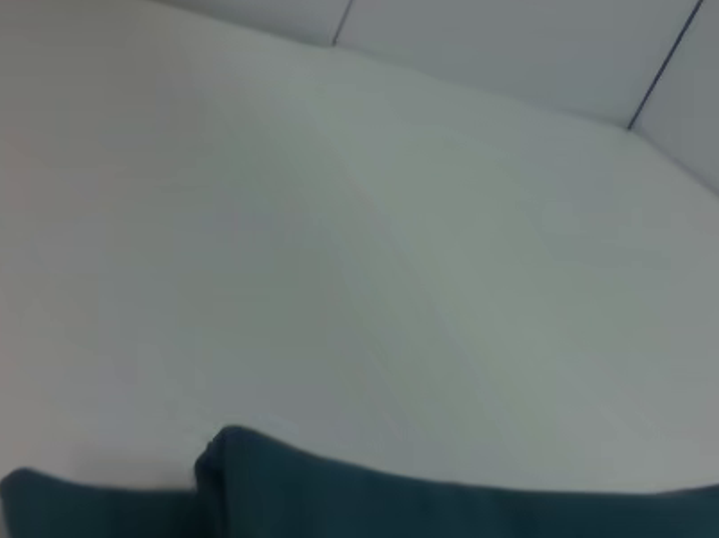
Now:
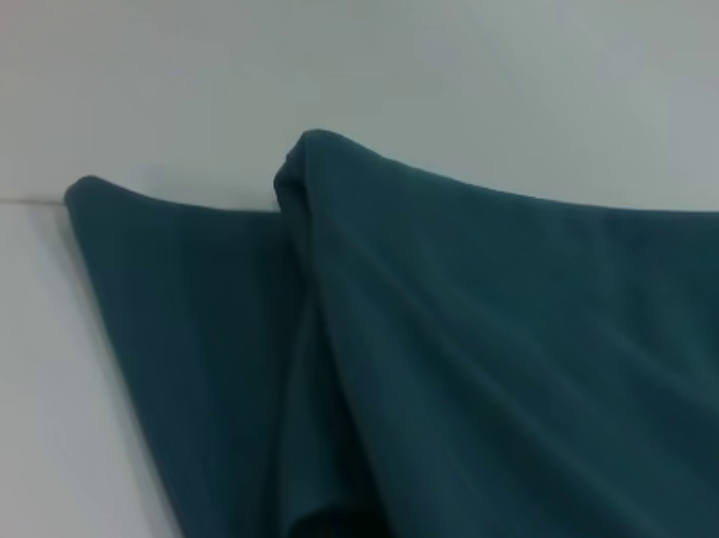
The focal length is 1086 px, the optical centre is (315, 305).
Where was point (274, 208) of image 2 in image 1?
[193, 487]
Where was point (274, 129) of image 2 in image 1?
[194, 400]
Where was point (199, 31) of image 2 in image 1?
[127, 295]
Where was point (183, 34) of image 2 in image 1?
[112, 299]
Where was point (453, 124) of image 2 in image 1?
[357, 389]
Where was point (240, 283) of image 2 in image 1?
out of view
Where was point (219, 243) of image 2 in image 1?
[141, 531]
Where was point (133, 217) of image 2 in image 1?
[61, 505]
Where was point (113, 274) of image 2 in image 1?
out of view
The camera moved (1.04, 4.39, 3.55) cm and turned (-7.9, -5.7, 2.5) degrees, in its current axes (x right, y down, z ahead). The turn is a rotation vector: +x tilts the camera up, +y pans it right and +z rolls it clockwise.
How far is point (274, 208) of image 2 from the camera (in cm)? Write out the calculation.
Match in image 1: (193, 487)
Lens distortion: small
Without the rotation = (193, 487) rotated by (7.9, 5.7, -2.5) degrees = (307, 338)
Disparity in y = 338 - 208 = 130 px
Pixels from centre = 338 - 305 = 33 px
Depth = (focal length · move down - pixels from centre · move ahead) / disparity = (1086 · 4.39 - 33 · 3.55) / 130 = (4767.54 - 117.15) / 130 = 4650.39 / 130 = 35.8 cm
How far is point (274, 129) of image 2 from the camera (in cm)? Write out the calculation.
Match in image 1: (194, 400)
Lens distortion: small
Without the rotation = (194, 400) rotated by (7.9, 5.7, -2.5) degrees = (304, 253)
Disparity in y = 253 - 129 = 124 px
Pixels from centre = 253 - 305 = -52 px
Depth = (focal length · move down - pixels from centre · move ahead) / disparity = (1086 · 4.39 - (-52) · 3.55) / 124 = (4767.54 - (-184.6)) / 124 = 4952.14 / 124 = 39.9 cm
